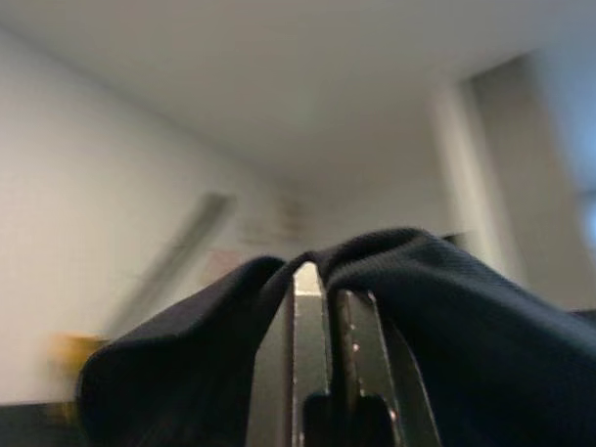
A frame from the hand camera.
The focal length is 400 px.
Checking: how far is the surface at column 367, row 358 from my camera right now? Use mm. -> Roughly 68 millimetres.
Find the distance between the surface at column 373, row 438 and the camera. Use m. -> It's 0.062 metres away.
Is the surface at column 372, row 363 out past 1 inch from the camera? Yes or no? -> Yes
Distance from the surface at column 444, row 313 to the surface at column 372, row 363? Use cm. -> Roughly 2.1 centimetres in a straight line.
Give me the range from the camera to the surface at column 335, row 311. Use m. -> Its depth is about 0.082 metres.
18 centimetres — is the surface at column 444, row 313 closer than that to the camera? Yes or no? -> Yes
